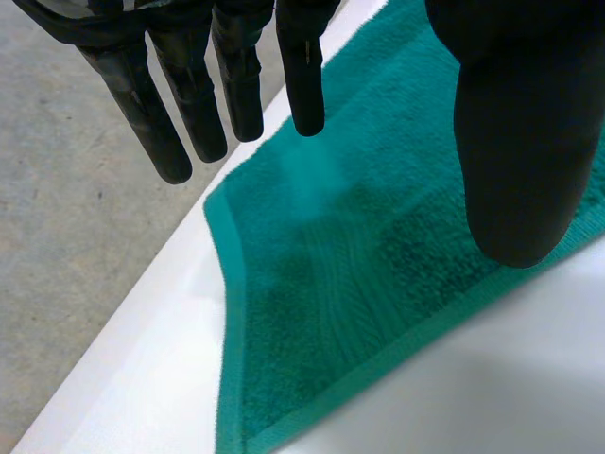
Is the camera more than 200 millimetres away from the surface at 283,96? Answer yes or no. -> yes
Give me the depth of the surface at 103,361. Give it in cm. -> ~36.3 centimetres
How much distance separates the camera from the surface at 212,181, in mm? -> ~537 millimetres
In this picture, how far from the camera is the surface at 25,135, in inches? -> ~16.4 inches
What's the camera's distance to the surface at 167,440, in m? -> ~0.197 metres
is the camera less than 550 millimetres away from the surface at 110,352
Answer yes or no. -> yes
